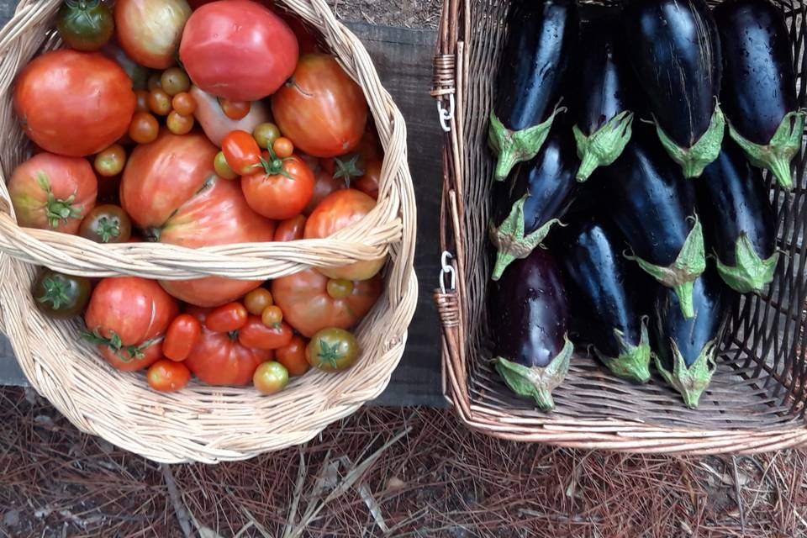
### camera to the dark purple eggplant at (657, 214) distance pls
Report lengths in cm. Format: JSON
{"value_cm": 74.5}

### camera to the orange cherry tomato at (181, 337) distance pls
Report lengths in cm. Format: JSON
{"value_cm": 72.6}

### camera to the green eggplant calyx at (536, 377) distance pls
Report lengths in cm. Format: JSON
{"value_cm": 74.7}

### camera to the cherry tomato at (107, 224) distance pls
Report lengths in cm. Format: JSON
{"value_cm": 71.3}

### camera to pixel (341, 112) distance pls
Report lengths in cm. Format: JSON
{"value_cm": 70.4}

### camera to the red tomato at (191, 208) distance pls
Report lengths in cm. Format: JSON
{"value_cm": 71.5}

### Can you tell how far the green cherry tomato at (60, 293) is from the camera? Report lengths in cm. Format: JSON
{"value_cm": 70.1}

